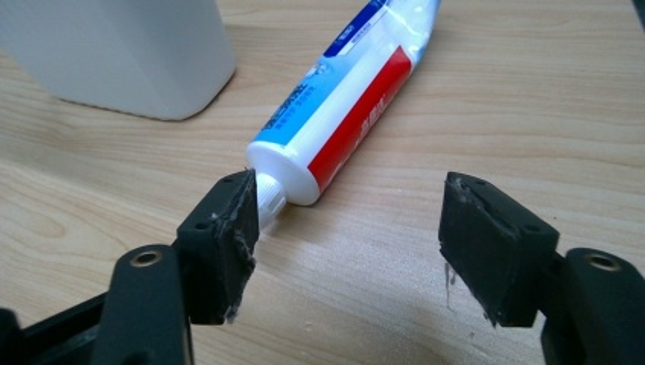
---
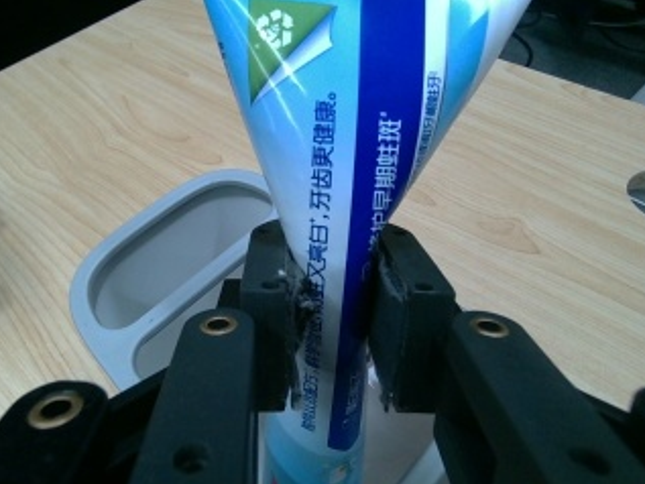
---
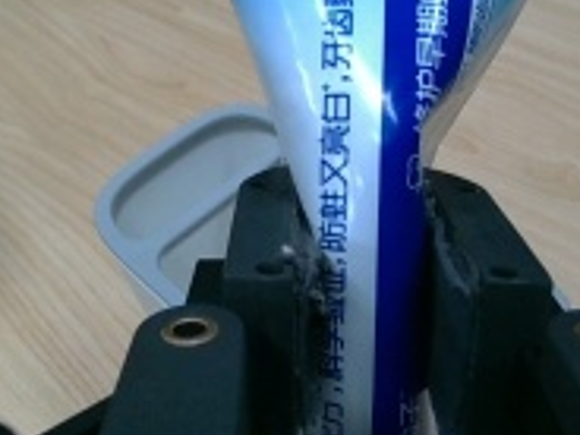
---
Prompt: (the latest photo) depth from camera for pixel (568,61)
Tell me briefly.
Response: Roughly 41.0 cm.

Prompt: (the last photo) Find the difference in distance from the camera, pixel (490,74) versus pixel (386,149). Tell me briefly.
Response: About 32.8 cm.

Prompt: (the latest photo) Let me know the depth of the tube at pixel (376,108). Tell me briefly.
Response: Looks like 8.4 cm.

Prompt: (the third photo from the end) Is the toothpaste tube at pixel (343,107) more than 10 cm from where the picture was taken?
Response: yep

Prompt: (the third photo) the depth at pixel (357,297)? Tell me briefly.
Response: Somewhere near 8.9 cm.

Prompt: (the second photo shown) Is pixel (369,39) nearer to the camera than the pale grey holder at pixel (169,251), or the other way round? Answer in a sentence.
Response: Pixel (369,39) is closer.

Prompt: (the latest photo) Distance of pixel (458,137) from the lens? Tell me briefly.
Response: Somewhere near 38.3 cm.

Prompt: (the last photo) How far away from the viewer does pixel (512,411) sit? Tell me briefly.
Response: Estimated at 7.8 cm.

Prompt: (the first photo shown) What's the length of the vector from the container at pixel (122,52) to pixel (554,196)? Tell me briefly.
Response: Roughly 22.2 cm.

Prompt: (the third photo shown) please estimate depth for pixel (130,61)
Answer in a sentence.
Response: The depth is 47.0 cm.

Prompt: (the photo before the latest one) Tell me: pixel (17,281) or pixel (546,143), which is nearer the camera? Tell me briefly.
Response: Pixel (17,281).

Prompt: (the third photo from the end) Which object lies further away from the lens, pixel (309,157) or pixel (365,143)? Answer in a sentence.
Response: The more distant is pixel (365,143).

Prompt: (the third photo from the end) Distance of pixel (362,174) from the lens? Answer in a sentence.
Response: Pixel (362,174) sits about 16.5 cm away.

